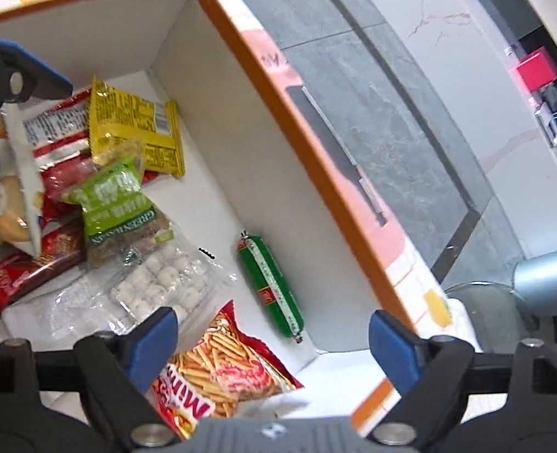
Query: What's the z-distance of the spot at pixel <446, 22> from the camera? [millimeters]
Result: About 1244 mm
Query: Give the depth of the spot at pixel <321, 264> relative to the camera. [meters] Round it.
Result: About 0.29 m
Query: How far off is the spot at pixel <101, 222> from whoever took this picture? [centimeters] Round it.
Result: About 23 cm
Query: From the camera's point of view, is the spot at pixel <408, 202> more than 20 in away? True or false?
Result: True
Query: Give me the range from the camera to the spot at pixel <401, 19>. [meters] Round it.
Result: About 1.35 m
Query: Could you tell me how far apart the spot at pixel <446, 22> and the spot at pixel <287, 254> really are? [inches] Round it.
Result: About 52 in
